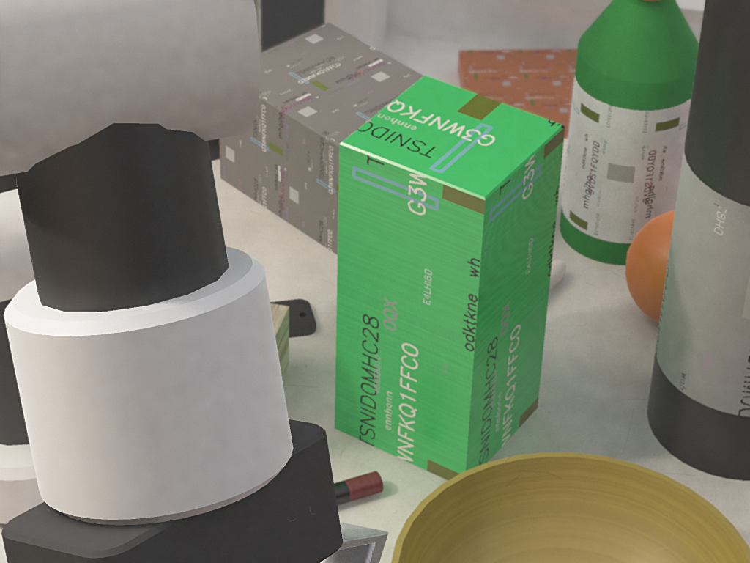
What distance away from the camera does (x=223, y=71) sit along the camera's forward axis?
0.511m

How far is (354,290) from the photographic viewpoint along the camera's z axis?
920 millimetres

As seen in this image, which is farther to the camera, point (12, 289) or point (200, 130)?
point (12, 289)

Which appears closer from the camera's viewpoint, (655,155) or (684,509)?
(684,509)

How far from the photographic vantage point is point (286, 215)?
3.646ft

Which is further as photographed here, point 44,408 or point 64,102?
point 44,408

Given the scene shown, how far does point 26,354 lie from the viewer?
53.2 cm

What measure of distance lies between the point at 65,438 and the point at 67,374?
0.062 ft

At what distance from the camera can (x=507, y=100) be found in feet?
8.456

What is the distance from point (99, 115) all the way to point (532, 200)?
16.12 inches

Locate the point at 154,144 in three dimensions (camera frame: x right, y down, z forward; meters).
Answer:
(-0.057, -0.035, 0.517)

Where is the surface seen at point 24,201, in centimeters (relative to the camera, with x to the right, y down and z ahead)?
(-9.2, -2.1, 53.0)

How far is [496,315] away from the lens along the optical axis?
904 millimetres

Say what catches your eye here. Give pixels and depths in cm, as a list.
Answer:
- box (444, 274): 88.3 cm

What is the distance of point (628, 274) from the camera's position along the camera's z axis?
3.397ft

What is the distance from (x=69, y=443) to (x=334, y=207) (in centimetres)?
55.2

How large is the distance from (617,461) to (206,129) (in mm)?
417

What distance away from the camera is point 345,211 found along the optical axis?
2.943 feet
